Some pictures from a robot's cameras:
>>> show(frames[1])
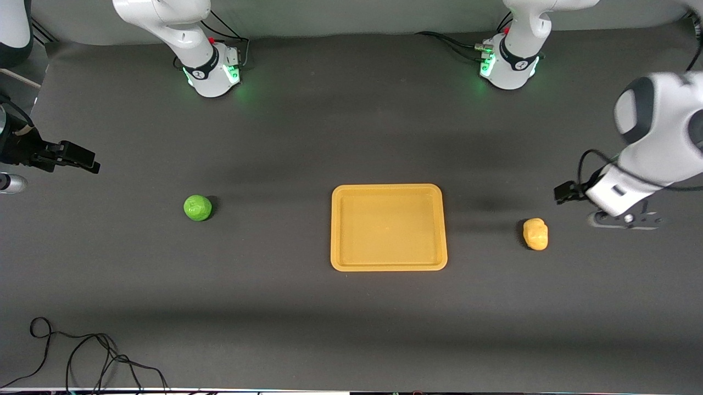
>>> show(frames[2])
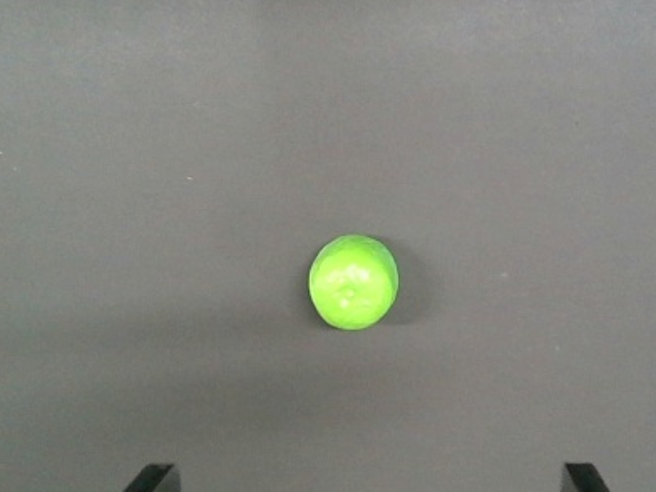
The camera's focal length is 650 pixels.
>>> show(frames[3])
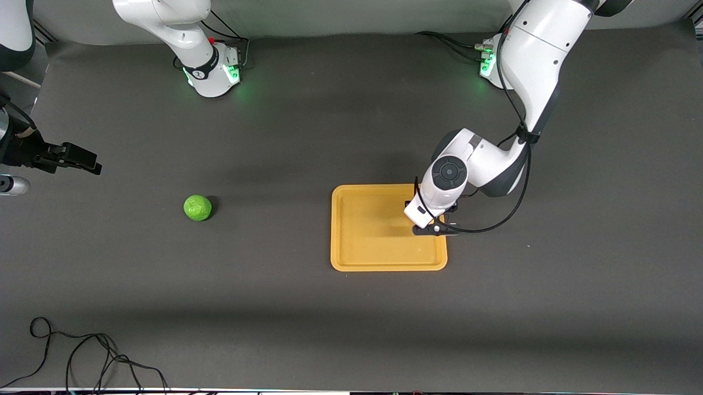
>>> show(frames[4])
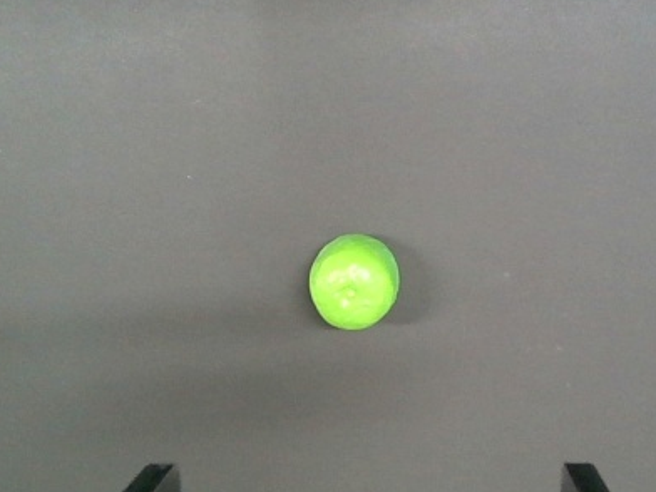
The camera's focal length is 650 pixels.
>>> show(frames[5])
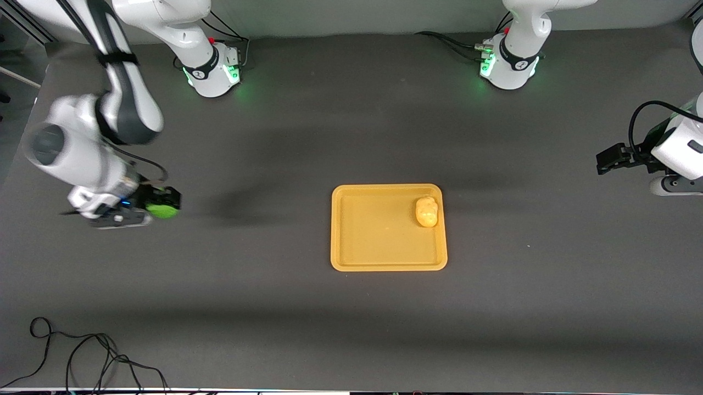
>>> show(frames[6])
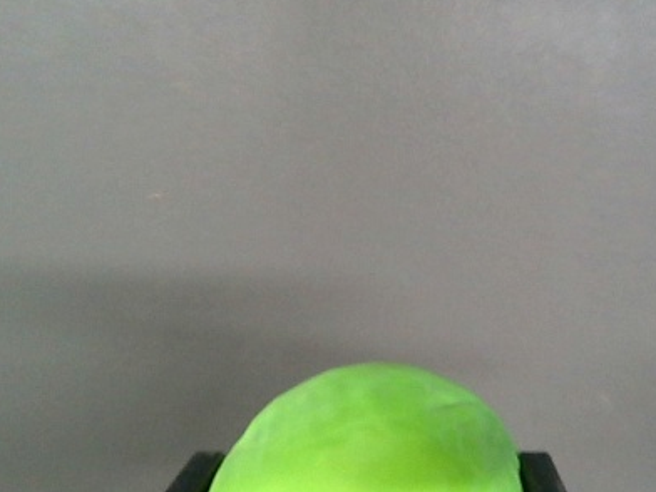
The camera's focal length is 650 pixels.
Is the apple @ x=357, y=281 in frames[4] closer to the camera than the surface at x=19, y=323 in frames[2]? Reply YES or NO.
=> YES
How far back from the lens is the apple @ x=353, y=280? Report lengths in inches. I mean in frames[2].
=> 20.8 in
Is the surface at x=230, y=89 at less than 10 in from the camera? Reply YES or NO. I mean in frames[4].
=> NO
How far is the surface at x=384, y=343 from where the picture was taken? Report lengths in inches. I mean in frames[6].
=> 14.9 in
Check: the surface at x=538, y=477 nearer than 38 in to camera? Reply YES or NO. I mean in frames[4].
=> YES
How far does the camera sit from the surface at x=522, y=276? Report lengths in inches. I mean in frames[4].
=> 22.3 in
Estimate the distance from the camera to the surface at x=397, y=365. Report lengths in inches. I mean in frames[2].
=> 23.6 in
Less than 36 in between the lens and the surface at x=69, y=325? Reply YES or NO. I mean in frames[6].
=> YES
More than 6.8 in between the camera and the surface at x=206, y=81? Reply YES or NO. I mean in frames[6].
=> YES
